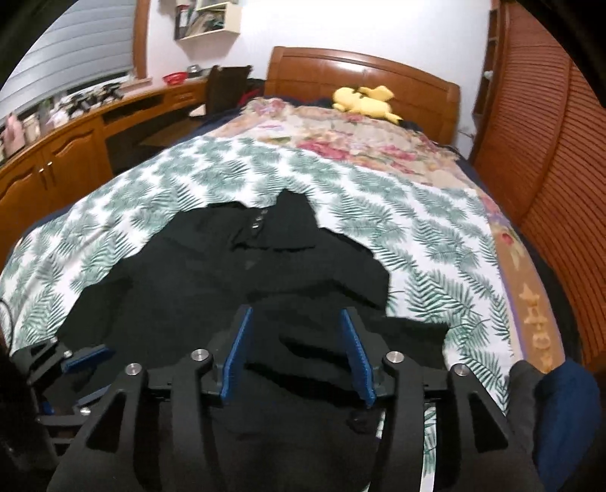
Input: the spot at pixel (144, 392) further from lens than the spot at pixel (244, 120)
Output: no
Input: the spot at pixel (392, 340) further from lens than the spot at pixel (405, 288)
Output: no
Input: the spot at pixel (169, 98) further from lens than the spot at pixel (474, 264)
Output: yes
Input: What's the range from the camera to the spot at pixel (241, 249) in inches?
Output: I'd estimate 16.0 in.
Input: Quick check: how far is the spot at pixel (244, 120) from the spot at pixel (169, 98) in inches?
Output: Looks like 25.8 in.
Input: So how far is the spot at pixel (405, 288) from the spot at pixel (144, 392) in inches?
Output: Around 15.9 in.
